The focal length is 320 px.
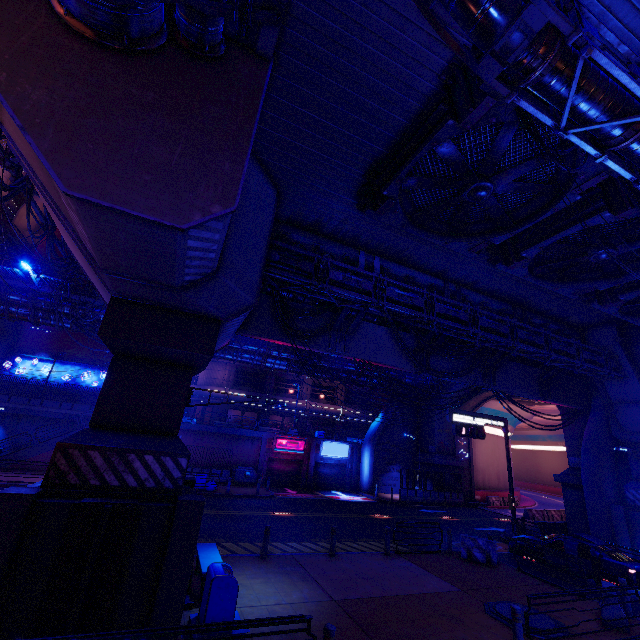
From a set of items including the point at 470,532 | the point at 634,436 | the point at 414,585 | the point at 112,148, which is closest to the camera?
the point at 112,148

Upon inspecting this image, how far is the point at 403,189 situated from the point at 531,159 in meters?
3.37

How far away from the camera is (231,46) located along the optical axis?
22.9 ft

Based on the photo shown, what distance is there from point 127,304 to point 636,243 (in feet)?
53.4

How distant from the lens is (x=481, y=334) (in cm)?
1430

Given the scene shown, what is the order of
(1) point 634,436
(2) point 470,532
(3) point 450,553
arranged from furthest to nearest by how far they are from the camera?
(2) point 470,532, (1) point 634,436, (3) point 450,553

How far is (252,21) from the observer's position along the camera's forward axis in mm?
6746

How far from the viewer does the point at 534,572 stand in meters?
14.6

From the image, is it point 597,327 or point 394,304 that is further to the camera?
point 597,327

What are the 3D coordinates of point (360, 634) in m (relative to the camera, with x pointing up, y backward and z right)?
(-7.74, -7.88, 1.00)

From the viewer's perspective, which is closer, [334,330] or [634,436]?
[334,330]

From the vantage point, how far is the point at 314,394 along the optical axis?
139ft

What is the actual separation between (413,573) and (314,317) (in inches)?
433

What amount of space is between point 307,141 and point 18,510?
36.9ft

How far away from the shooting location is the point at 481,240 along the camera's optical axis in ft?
37.0

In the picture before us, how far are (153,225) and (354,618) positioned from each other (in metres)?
10.8

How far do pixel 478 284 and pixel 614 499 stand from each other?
48.9 ft

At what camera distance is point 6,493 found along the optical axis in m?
6.34

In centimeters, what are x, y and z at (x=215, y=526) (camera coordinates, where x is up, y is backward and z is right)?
(-1039, -1609, -526)

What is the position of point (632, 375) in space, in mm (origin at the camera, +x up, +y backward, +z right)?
(-3122, -18000, 17578)

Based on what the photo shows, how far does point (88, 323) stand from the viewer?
80.3 ft

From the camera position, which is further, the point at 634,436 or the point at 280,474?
the point at 280,474

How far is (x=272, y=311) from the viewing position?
1459 centimetres
